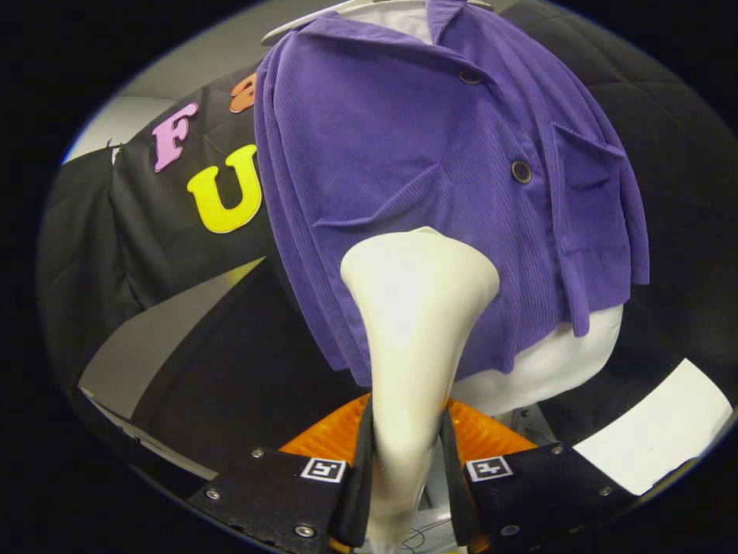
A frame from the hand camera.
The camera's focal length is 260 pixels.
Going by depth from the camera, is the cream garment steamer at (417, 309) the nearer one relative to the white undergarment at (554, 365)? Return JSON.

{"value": true}

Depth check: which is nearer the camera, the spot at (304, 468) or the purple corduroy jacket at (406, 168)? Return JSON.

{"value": "spot at (304, 468)"}

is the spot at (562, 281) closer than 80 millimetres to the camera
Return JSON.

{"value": false}

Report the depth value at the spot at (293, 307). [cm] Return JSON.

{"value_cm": 37.4}

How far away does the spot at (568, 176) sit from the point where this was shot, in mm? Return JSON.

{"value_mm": 160}

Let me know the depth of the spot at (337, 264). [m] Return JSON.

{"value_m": 0.237}

